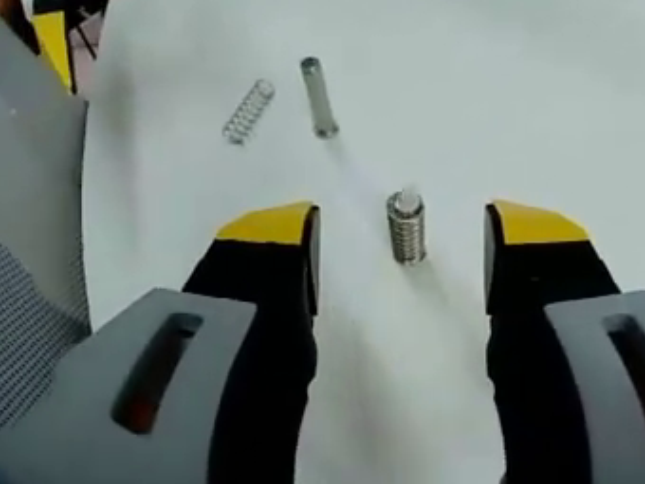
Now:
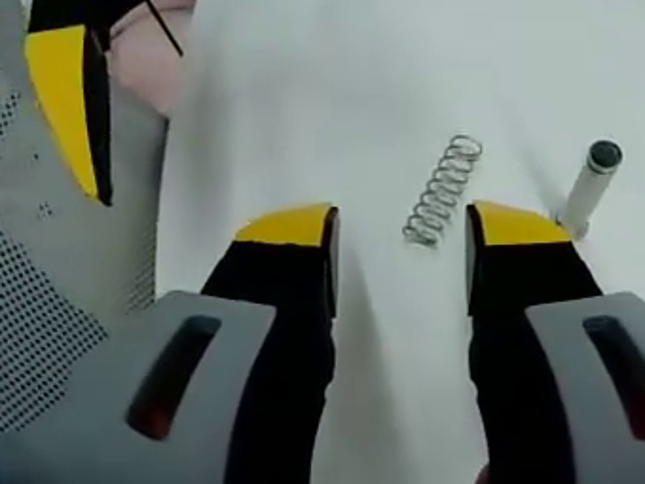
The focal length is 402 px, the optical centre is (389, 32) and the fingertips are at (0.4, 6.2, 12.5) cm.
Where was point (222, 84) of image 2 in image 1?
[129, 78]
